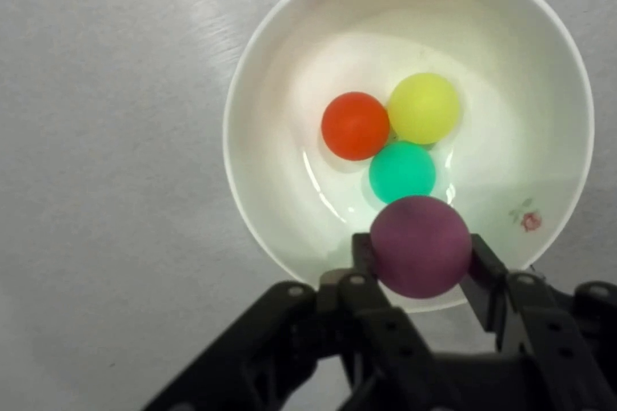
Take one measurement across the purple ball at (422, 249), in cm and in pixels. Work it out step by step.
True size ≈ 4.0 cm
Edge pixels: (414, 196), (430, 298)
Size in pixels = sqrt((430 - 414)^2 + (298 - 196)^2) = 103 px
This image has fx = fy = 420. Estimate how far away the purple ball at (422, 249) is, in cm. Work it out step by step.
Distance from the camera = focal length * true size / size in pixels = 420 * 4.0 / 103 = 16.3 cm
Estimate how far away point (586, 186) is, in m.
0.28
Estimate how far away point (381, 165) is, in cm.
24.3
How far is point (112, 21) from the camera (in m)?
0.27
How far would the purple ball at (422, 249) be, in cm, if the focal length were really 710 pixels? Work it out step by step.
Distance from the camera = focal length * true size / size in pixels = 710 * 4.0 / 103 = 27.6 cm
